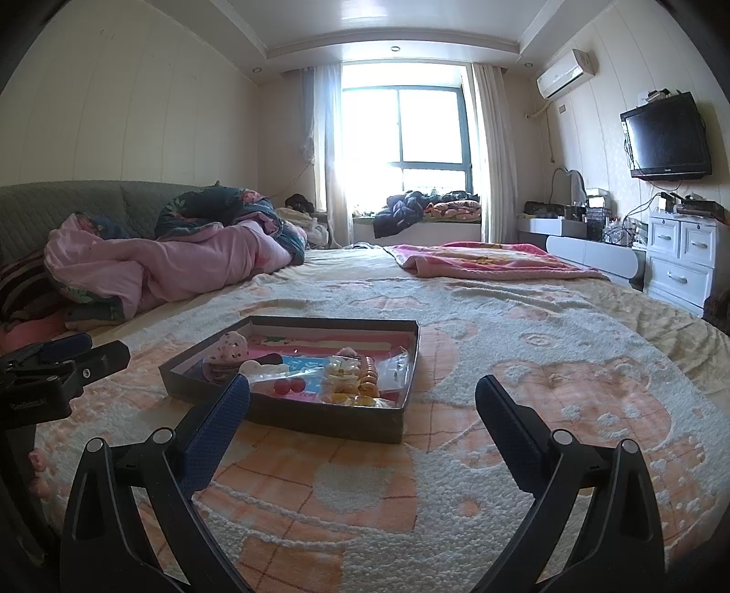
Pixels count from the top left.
- Which has the larger distance to the camera, the shallow dark cardboard box at pixel x=319, y=421 or the speckled pink pouch at pixel x=232, y=347? Reply in plain English.
- I'd go with the speckled pink pouch.
- the depth at pixel x=288, y=200, in meters? Reply in plain English.
- It's 2.69 meters away.
- Camera-to-pixel x=277, y=386 range, in meters? Reply in plain English.
- 0.25 meters or so.
- Depth reading at pixel x=440, y=202, in meters? Reply in plain English.
- Depth: 2.87 meters.
- I want the one farther from the camera, pixel x=392, y=163 or pixel x=155, y=187. Reply in plain English.
- pixel x=392, y=163
